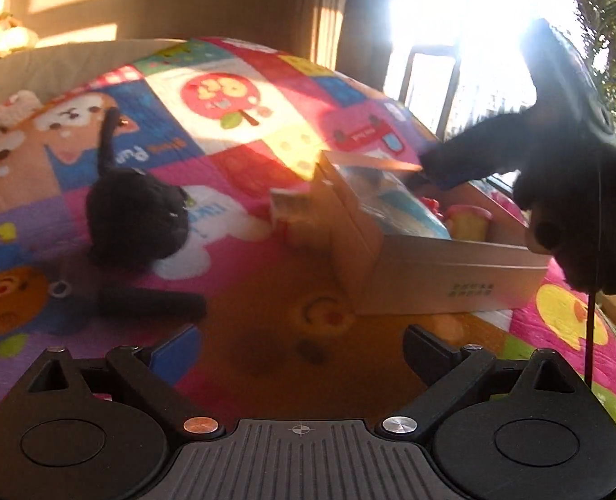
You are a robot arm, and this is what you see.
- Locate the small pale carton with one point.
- 290,208
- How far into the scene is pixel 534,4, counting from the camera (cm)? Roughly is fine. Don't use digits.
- One hundred sixty-three centimetres.
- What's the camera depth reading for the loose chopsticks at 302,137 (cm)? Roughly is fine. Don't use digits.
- Loose chopsticks not visible.
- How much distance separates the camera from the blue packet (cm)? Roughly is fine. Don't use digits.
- Twenty-six centimetres.
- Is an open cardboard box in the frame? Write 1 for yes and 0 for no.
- 1
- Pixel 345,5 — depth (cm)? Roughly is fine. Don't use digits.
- Ninety-five centimetres.
